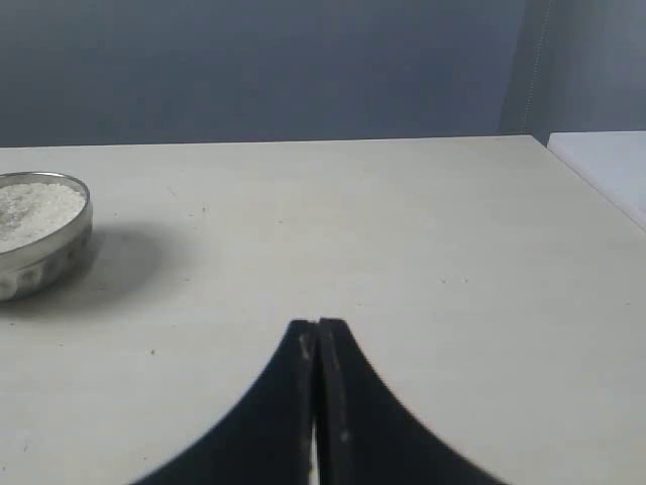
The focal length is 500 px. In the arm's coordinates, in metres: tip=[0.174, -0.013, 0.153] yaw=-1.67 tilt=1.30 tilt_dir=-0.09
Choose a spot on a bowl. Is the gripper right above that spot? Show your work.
Bowl: pixel (39, 265)
Spot straight below the gripper: below the image
Error right in the image ≈ -0.208 m
Error up in the image ≈ 0.203 m
Image right, in the arm's axes = (cos(yaw), sin(yaw)) = (cos(-1.67), sin(-1.67)) = (-0.099, -0.995)
Image up, in the arm's axes = (-sin(yaw), cos(yaw)) = (0.995, -0.099)
Move = error right × image right + error up × image up = -0.208 × (-0.099, -0.995) + 0.203 × (0.995, -0.099) = (0.223, 0.187) m
New position = tip + move = (0.174, -0.013) + (0.223, 0.187) = (0.397, 0.174) m
Length of the move = √(0.223² + 0.187²) = 0.291 m
Lined up (within 0.02 m)? 0.291 ≥ 0.02, so no
